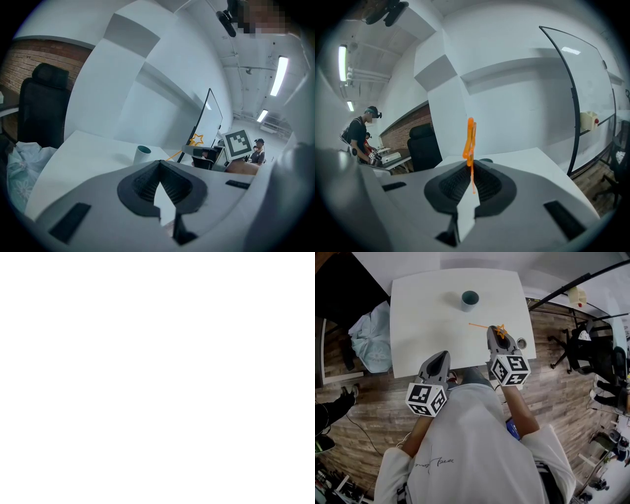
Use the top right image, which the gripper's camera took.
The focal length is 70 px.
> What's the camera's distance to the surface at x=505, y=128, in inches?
approximately 26.9 inches
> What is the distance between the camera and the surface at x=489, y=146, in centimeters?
approximately 75.4 centimeters
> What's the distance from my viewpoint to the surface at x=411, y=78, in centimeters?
approximately 84.2 centimeters
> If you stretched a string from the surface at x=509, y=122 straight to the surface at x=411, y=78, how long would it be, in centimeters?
approximately 147.7 centimeters
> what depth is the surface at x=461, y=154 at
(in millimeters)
approximately 659 millimeters
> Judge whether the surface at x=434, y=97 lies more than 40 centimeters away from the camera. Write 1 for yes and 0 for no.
1
